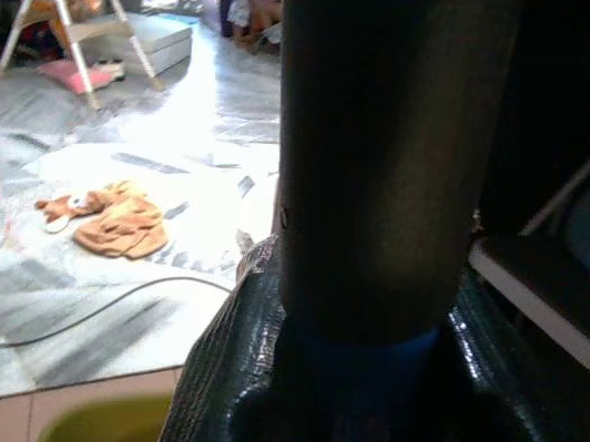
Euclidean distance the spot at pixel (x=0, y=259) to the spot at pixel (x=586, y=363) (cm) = 144
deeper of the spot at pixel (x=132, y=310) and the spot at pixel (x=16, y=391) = spot at pixel (x=132, y=310)
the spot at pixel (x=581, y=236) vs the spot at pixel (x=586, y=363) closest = spot at pixel (x=586, y=363)
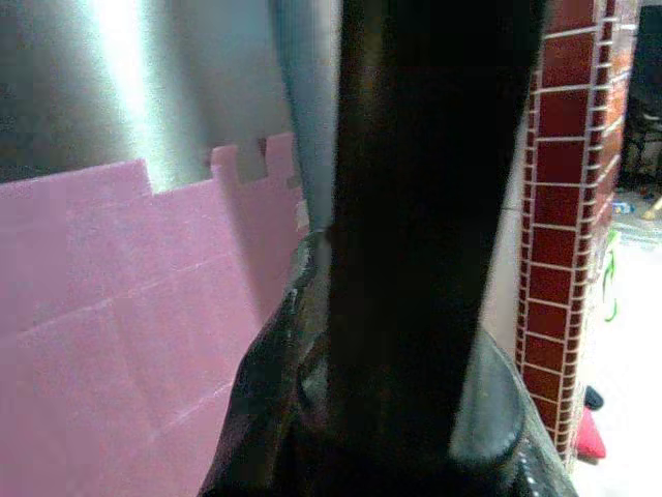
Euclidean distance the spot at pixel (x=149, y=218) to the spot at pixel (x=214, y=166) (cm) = 10
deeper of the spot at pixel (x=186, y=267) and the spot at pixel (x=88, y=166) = spot at pixel (x=186, y=267)
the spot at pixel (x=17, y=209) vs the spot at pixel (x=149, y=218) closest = spot at pixel (x=17, y=209)
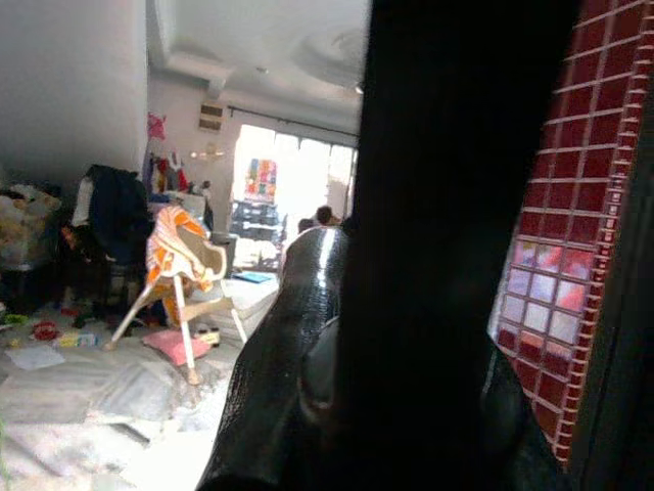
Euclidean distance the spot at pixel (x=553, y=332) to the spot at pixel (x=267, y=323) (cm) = 71
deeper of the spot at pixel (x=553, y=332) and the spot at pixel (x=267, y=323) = spot at pixel (x=553, y=332)
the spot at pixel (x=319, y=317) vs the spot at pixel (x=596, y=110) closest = spot at pixel (x=319, y=317)
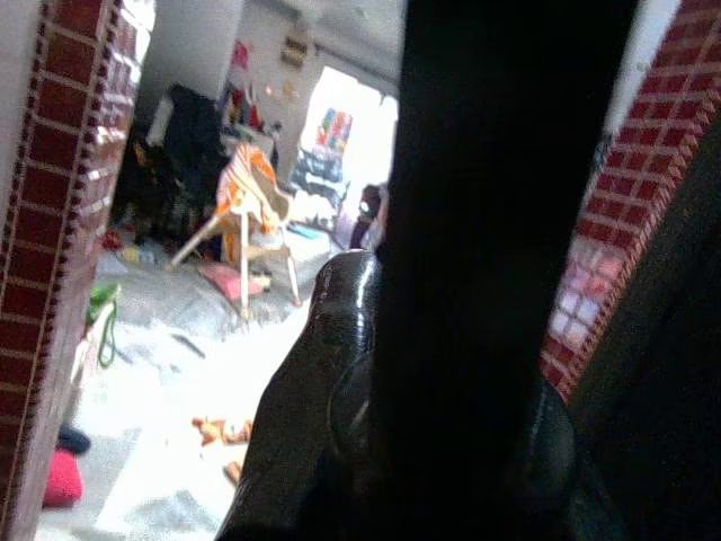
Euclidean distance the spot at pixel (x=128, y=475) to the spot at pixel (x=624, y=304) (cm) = 130
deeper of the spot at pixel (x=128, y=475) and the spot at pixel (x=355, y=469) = spot at pixel (x=128, y=475)
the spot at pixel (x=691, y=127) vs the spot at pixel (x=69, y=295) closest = spot at pixel (x=69, y=295)
